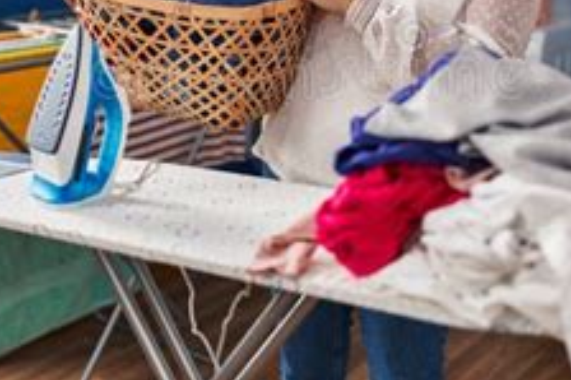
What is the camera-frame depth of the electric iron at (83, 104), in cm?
144.1
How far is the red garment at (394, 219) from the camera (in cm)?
119.6
